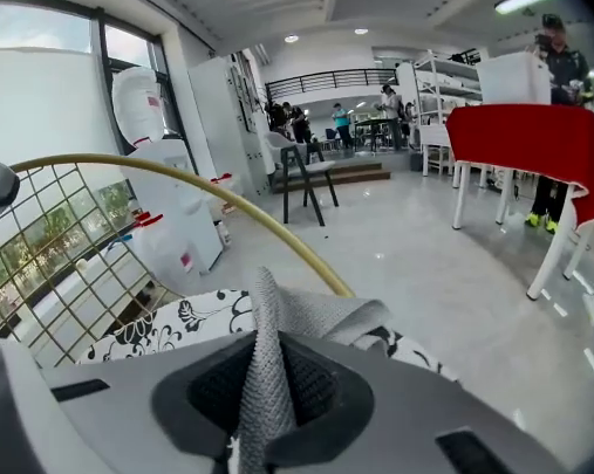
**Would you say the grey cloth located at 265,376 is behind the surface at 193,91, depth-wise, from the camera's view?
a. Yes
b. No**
b

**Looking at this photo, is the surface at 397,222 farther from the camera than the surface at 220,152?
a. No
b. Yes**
a

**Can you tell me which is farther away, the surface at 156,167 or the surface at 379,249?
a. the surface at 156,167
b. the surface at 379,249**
b

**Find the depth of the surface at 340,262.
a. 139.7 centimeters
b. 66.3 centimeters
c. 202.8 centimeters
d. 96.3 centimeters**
d

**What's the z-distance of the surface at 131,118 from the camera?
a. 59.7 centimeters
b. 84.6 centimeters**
a

